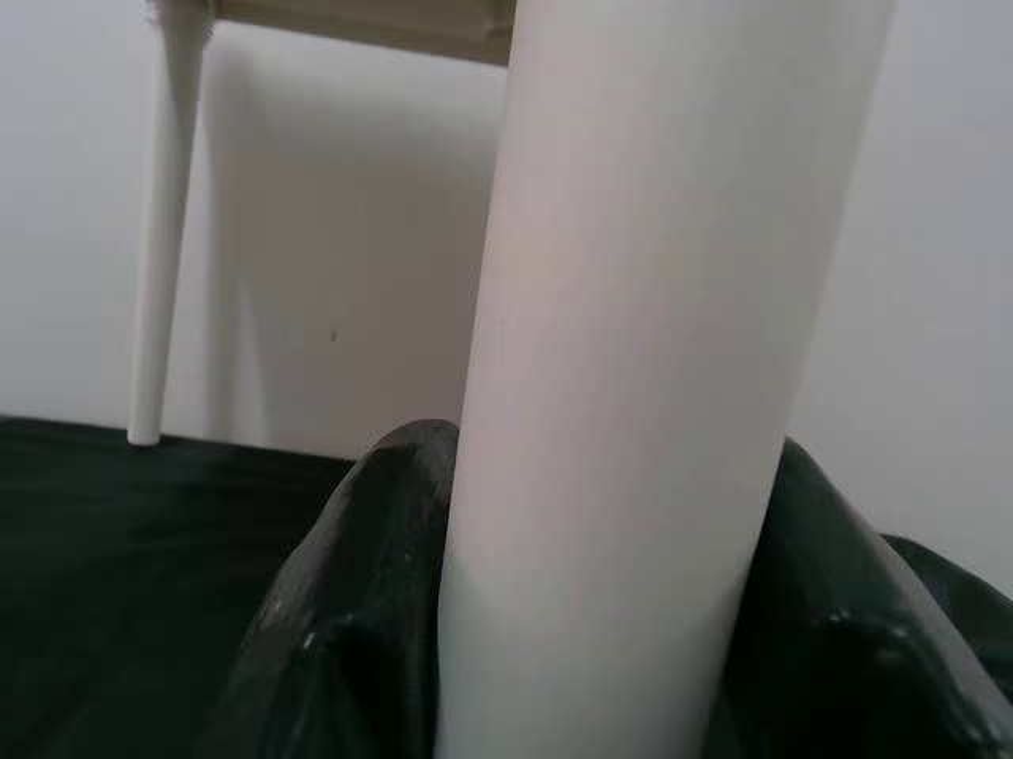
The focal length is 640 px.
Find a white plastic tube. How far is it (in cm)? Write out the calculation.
Pixel: (681, 133)
Opposite edges: (472, 353), (792, 397)
Apparent span = √((792 − 472)² + (397 − 353)²) = 323 px
Actual span ≈ 3.1 cm
Distance = focal length × actual span / apparent span = 640 × 3.1 / 323 = 6.1 cm
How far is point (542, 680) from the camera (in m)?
0.062
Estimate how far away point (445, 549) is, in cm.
6.7
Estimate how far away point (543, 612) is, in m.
0.061
